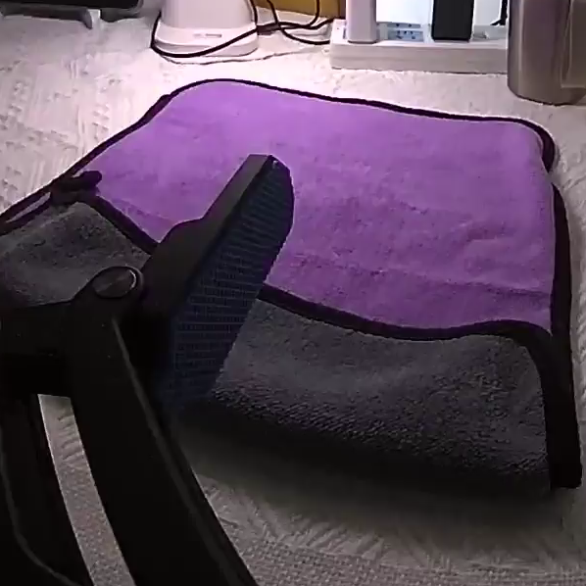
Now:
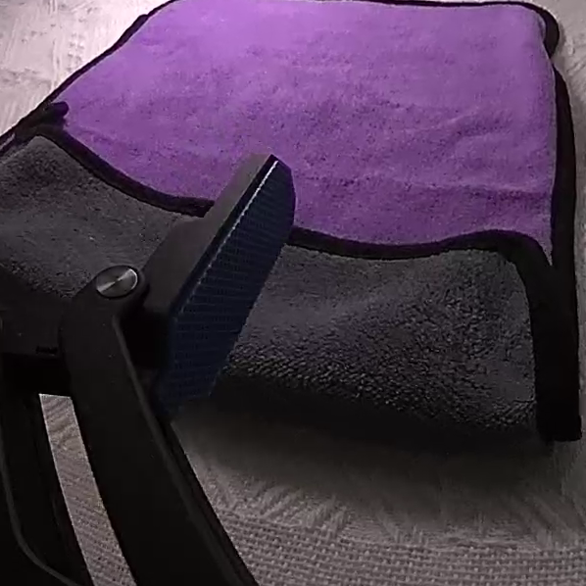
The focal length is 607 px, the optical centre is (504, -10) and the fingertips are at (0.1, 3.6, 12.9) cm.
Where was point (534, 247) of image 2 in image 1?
[541, 334]
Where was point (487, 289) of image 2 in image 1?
[504, 366]
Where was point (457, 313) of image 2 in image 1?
[480, 384]
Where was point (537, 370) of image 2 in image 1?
[548, 430]
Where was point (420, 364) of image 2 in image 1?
[453, 422]
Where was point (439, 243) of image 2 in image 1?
[458, 329]
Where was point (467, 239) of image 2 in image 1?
[482, 326]
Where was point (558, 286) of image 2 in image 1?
[561, 367]
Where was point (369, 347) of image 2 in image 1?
[409, 409]
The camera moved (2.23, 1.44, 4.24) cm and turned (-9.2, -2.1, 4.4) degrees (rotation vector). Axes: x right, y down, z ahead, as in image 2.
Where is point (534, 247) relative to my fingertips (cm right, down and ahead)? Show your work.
In image 1: (541, 334)
Lens distortion: too large to triangulate
Depth by eye ≈ 18.4 cm
Right of the camera ≈ 1.0 cm
Down from the camera ≈ 8.3 cm
Offset = (right, down, depth) − fingertips = (1.0, 8.3, 18.4) − (0.1, 3.6, 12.9) = (0.9, 4.7, 5.5) cm
Between the fingers? no
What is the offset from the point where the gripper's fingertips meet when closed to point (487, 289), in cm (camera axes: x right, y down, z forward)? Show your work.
In image 1: (504, 366)
Lens distortion: too large to triangulate
Depth by eye ≈ 16.8 cm
Right of the camera ≈ -0.5 cm
Down from the camera ≈ 9.1 cm
Offset = (right, down, depth) − fingertips = (-0.5, 9.1, 16.8) − (0.1, 3.6, 12.9) = (-0.6, 5.5, 3.9) cm
Between the fingers? no
